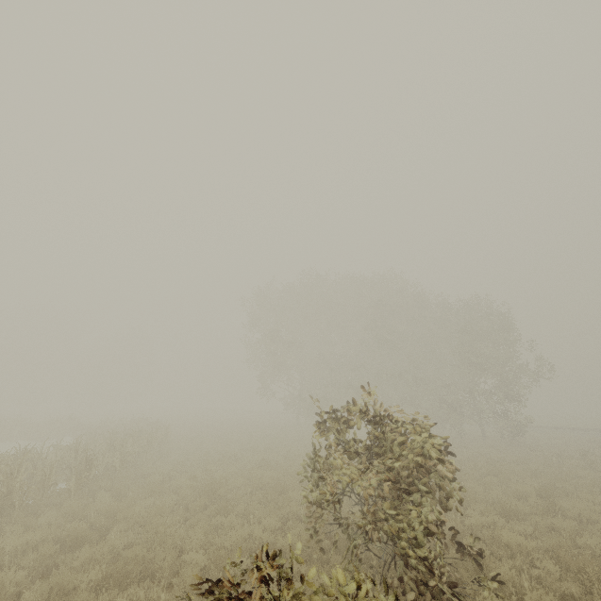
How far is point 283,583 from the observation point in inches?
231

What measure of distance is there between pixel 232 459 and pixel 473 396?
62.7 feet

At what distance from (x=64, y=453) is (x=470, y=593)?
14843 mm

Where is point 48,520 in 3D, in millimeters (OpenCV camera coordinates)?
(-6999, 6138, 8390)

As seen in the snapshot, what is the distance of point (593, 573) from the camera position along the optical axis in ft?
18.9

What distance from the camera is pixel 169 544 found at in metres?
6.96

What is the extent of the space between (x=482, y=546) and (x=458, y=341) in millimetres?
20435

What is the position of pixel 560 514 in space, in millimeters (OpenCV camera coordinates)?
(8581, 7077, 9885)

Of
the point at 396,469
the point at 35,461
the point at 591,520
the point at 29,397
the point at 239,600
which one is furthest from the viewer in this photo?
the point at 29,397

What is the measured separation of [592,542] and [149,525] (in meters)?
11.0

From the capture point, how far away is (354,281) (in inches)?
1292

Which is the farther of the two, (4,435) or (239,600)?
(4,435)

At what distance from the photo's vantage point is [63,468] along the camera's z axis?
1248 cm

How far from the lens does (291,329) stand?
33.9 m

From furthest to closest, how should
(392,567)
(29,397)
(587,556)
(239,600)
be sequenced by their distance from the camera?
(29,397) → (587,556) → (392,567) → (239,600)

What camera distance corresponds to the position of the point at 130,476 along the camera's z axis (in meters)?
12.7

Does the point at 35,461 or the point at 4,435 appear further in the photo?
the point at 4,435

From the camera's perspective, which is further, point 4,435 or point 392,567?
point 4,435

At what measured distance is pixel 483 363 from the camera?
77.7ft
